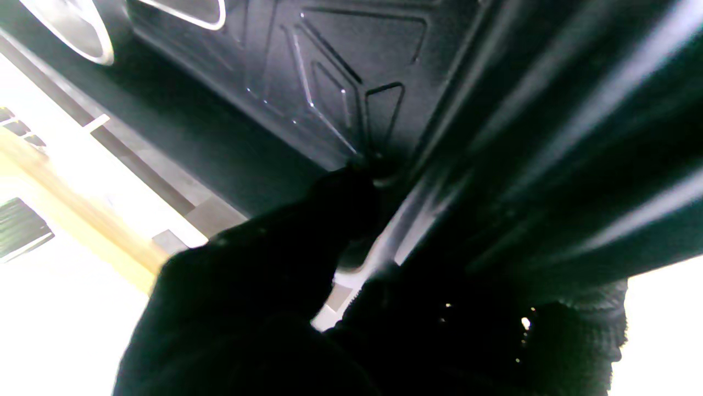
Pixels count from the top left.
### Is pixel [164, 209] more distant from the camera than 200 mm? Write 1 for yes and 0 for no.
1

### For this image, is pixel [155, 198] less than 900 mm away from the camera? Write 1 for yes and 0 for no.
1

### the depth at pixel [17, 214]?
~427 mm.

### what is distance of pixel [121, 328] to the camera
~411 mm.

